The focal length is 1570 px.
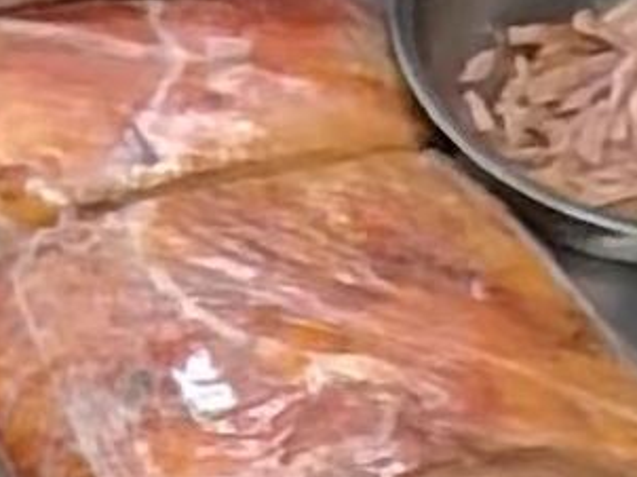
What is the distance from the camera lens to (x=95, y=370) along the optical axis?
2.036 feet

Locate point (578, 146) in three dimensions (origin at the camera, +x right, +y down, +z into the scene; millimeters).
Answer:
(125, -44, 761)

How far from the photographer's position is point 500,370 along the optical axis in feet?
2.04

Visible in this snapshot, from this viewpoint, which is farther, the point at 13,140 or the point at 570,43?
the point at 570,43

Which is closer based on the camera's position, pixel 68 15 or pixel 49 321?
pixel 49 321

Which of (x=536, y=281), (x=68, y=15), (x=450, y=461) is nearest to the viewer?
(x=450, y=461)

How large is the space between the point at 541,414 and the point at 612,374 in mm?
40

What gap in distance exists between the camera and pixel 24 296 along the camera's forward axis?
64.6 centimetres

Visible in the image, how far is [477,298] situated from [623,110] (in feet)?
0.51

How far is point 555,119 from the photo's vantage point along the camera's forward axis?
2.528ft

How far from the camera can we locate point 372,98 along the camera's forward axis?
2.370 feet

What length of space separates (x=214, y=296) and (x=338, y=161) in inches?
3.76

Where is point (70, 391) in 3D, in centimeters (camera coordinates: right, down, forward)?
(-9.8, 6.0, 61.7)

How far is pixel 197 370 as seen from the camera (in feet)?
2.03

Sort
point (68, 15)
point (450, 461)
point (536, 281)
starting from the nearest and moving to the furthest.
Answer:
point (450, 461), point (536, 281), point (68, 15)

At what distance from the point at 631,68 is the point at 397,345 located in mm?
225

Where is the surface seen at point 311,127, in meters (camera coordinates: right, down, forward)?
(-0.003, -0.049, 0.707)

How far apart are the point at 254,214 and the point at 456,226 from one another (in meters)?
0.09

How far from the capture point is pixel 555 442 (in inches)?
23.61

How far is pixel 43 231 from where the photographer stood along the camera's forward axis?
0.67 m

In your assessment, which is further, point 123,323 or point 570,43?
point 570,43

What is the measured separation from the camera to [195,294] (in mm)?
642

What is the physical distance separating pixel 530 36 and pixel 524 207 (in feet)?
0.48
